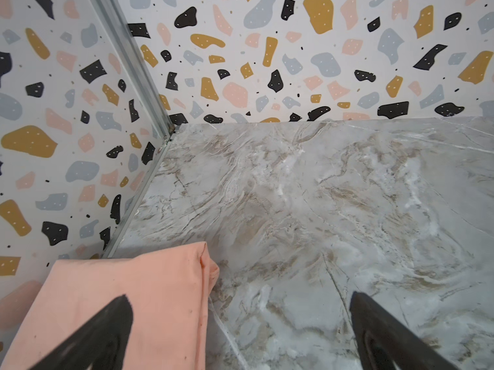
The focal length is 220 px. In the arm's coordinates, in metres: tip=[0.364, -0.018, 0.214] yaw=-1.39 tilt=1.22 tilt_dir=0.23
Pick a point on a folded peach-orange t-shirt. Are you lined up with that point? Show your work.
Folded peach-orange t-shirt: pixel (154, 298)
Spot straight below the gripper: (265, 366)
Error right in the image ~ -0.118 m
Error up in the image ~ 0.055 m
Image right, in the arm's axes = (cos(yaw), sin(yaw)) = (cos(-1.39), sin(-1.39)) = (0.180, -0.984)
Image up, in the arm's axes = (-sin(yaw), cos(yaw)) = (0.984, 0.180)
Move = error right * image right + error up * image up = -0.118 * (0.180, -0.984) + 0.055 * (0.984, 0.180) = (0.033, 0.126) m
New position = tip + move = (0.364, -0.018) + (0.033, 0.126) = (0.397, 0.108) m
Length of the move = sqrt(0.033**2 + 0.126**2) = 0.130 m
Lined up (within 0.02 m)? 0.130 >= 0.02, so no
